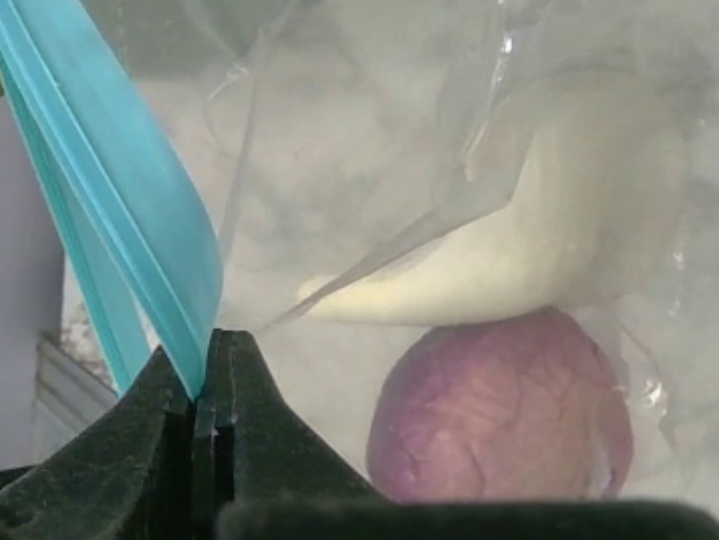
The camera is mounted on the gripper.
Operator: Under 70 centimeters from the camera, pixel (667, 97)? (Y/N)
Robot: Y
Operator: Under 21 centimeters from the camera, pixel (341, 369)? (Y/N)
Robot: N
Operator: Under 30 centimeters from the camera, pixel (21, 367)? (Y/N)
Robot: N
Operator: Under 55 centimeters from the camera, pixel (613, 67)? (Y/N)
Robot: Y
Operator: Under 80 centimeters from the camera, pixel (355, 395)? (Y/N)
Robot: Y
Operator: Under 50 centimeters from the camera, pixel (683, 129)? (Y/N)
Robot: Y
